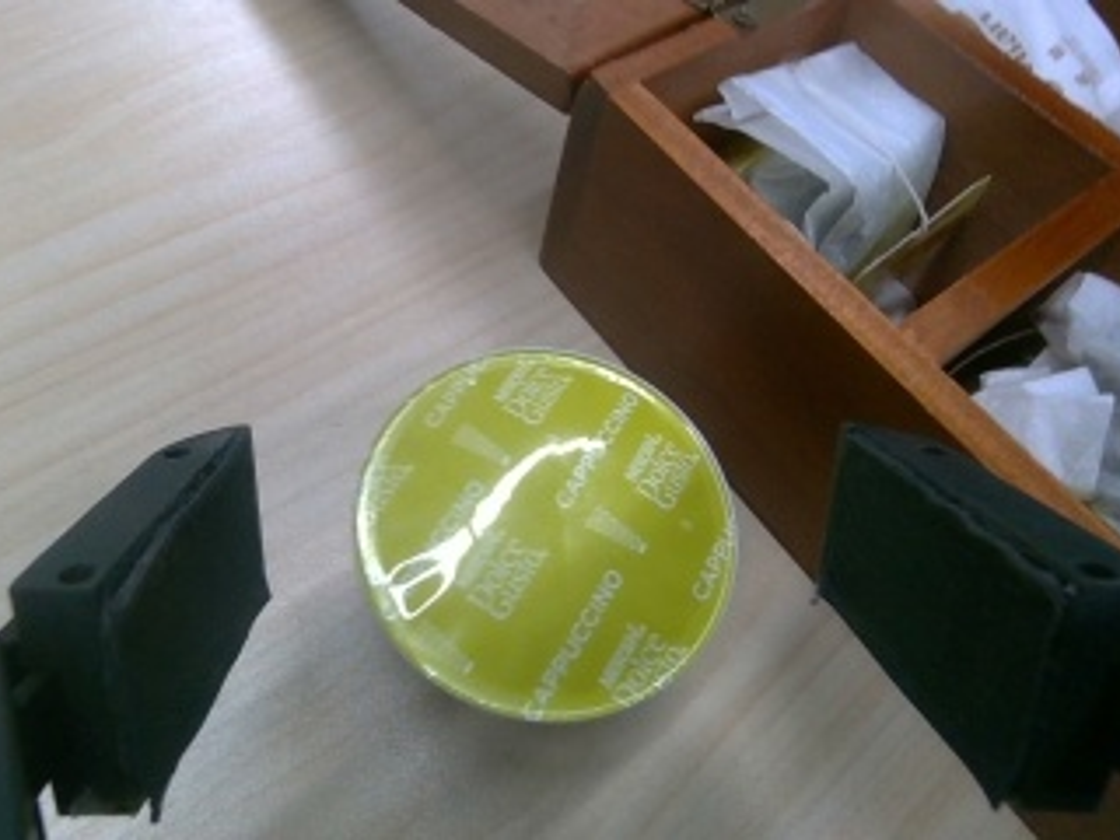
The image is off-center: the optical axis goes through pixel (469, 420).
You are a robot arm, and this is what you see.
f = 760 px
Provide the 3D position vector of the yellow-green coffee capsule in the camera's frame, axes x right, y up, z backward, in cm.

(1.0, -1.5, -10.3)

